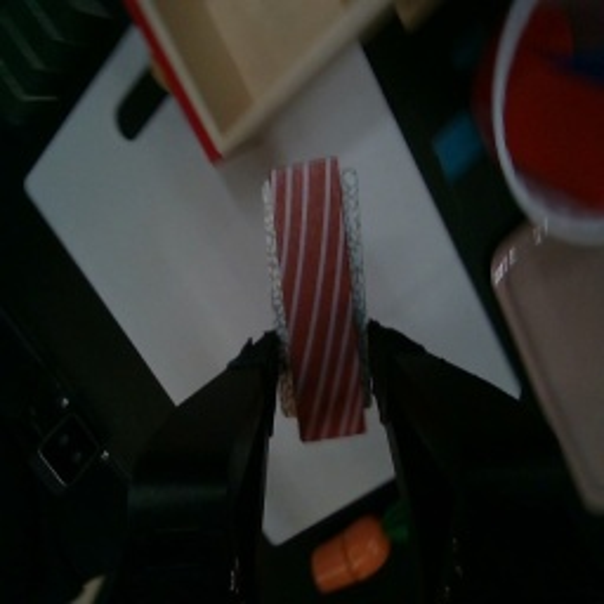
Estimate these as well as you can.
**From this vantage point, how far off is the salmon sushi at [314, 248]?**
I'd say 5.1 in.

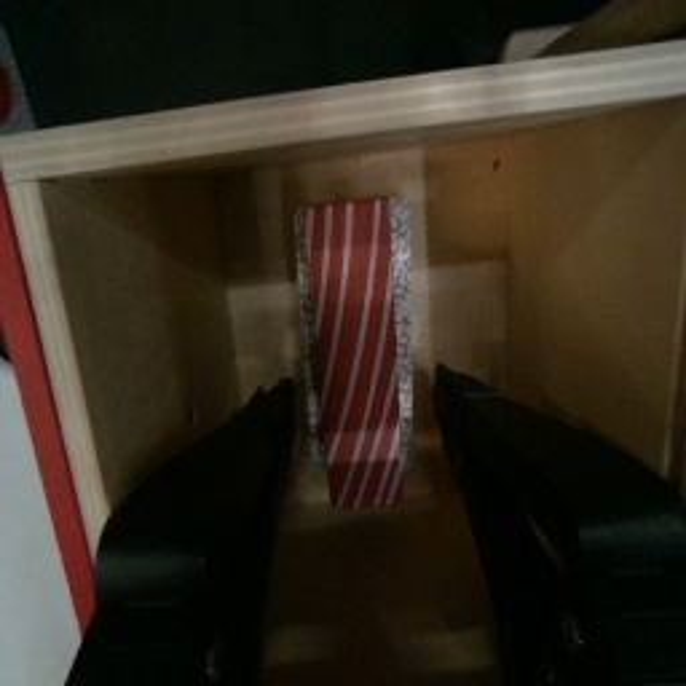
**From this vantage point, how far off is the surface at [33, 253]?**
I'd say 2.8 in.

